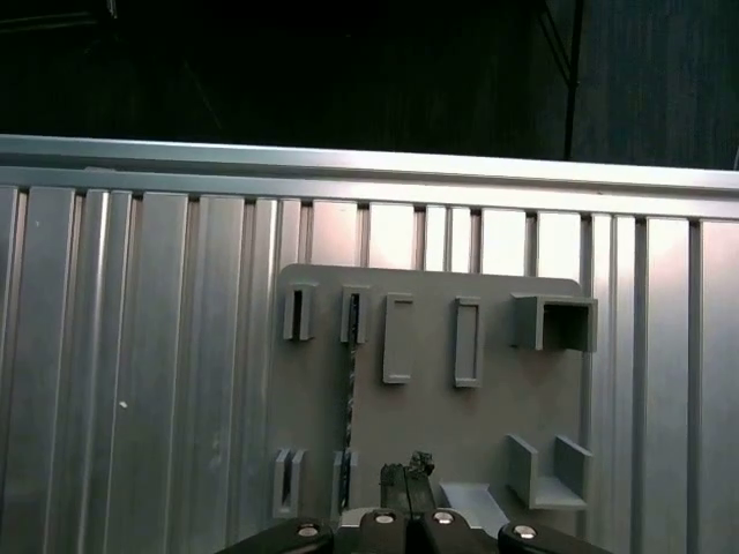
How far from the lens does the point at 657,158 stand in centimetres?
115.3

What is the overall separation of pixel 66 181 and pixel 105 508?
0.227 metres

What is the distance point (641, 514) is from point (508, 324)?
0.164 meters

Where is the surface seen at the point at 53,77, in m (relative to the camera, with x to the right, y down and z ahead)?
(-0.800, -0.523, 1.153)

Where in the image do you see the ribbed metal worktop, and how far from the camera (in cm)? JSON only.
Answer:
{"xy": [139, 381], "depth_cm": 31.2}

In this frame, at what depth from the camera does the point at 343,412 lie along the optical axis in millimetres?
308

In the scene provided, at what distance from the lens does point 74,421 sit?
31.0cm

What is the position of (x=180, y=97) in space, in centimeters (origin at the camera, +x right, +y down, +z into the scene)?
(-47.2, -46.9, 114.6)

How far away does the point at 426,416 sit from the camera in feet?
1.012

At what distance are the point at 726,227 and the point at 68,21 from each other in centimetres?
145.9

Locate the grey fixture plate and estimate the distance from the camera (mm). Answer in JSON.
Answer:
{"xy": [463, 449], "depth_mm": 308}

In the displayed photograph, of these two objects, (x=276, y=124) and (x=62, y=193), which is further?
(x=276, y=124)

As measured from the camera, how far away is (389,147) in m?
1.141

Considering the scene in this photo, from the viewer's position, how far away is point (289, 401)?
0.309 meters

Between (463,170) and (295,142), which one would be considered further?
(295,142)

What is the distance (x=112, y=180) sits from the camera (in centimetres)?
31.7

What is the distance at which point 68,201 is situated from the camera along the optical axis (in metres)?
0.317

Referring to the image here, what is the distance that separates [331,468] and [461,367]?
11.0 centimetres

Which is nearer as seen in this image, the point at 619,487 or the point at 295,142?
the point at 619,487
